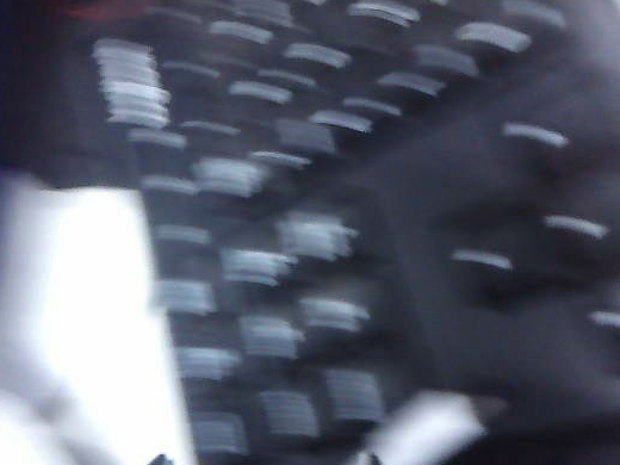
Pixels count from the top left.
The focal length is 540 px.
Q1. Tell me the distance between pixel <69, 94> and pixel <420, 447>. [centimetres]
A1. 21.0

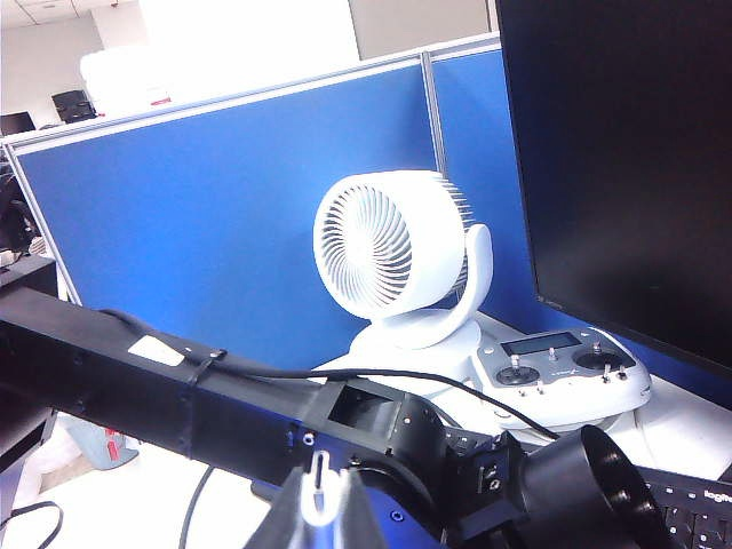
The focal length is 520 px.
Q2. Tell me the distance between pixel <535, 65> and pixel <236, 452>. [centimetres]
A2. 37.4

